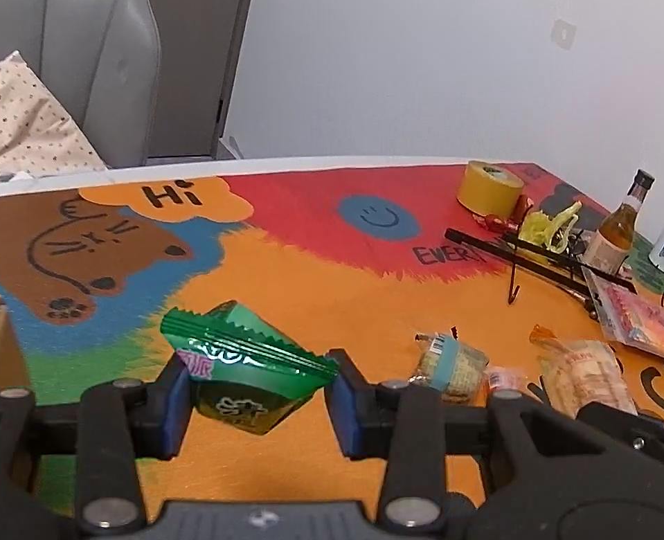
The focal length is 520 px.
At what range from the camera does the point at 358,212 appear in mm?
559

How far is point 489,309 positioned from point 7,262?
42.0 centimetres

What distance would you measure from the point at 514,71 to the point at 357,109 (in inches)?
21.28

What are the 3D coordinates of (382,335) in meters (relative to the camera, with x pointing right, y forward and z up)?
(0.040, 0.402, -0.051)

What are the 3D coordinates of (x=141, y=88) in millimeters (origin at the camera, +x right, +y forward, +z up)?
(-345, 864, 334)

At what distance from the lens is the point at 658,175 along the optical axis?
794mm

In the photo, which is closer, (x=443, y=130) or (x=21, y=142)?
(x=21, y=142)

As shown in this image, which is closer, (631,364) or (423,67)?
(631,364)

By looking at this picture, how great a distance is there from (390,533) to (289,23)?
5.938 ft

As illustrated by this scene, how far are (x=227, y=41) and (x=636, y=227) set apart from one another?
1669 mm

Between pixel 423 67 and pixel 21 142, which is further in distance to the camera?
pixel 423 67

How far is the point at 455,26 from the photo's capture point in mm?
1101

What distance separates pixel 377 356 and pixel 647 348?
30.7 cm

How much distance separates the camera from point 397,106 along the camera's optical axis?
4.289 feet

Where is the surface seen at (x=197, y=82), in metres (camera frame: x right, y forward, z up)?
(-0.531, 1.942, 0.760)

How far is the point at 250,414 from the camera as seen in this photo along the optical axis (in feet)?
0.451

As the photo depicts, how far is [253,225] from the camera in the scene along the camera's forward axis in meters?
0.476

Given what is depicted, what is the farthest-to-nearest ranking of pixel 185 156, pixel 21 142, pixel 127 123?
pixel 185 156
pixel 127 123
pixel 21 142

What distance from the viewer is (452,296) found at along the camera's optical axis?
47.6 cm

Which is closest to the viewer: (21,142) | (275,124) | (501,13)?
(21,142)

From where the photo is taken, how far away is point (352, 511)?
63mm

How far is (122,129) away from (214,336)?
2.906 feet

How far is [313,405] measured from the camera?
32.6 centimetres
